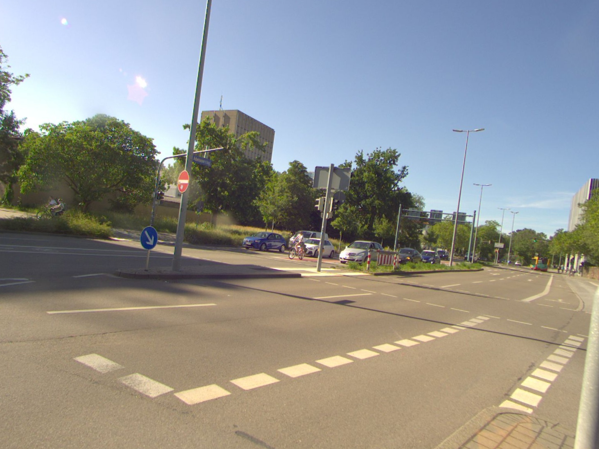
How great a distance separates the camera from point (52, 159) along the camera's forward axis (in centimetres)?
2604

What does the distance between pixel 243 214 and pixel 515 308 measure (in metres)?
30.6

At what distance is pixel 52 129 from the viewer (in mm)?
27006

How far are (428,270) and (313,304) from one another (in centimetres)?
1974

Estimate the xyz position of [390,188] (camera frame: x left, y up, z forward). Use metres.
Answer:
(-16.31, 6.28, 74.75)

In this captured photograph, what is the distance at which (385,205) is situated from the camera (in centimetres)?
7459

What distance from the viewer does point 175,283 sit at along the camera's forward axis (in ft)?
32.3

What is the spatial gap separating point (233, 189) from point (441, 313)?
30.9 metres

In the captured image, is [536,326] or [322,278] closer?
[536,326]

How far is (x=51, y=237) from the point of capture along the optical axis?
19.6 meters

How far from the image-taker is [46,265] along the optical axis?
991 centimetres

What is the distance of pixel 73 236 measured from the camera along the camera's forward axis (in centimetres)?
2094

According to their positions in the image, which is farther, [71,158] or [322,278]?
[71,158]

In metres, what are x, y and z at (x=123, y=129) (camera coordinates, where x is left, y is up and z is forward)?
(12.88, 6.66, 28.72)

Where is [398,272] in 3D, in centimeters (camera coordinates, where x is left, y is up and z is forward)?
(-530, -250, 2209)

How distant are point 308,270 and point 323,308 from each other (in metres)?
8.95

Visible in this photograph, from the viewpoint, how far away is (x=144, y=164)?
28.2 meters

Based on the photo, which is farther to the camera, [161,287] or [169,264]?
[169,264]

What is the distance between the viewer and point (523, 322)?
35.2 ft

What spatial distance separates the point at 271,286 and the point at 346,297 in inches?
82.4

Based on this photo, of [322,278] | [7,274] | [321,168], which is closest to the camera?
[7,274]

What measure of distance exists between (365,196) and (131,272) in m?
69.4

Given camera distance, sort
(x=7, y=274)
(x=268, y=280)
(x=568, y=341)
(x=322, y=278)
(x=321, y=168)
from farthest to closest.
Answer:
(x=321, y=168)
(x=322, y=278)
(x=268, y=280)
(x=568, y=341)
(x=7, y=274)
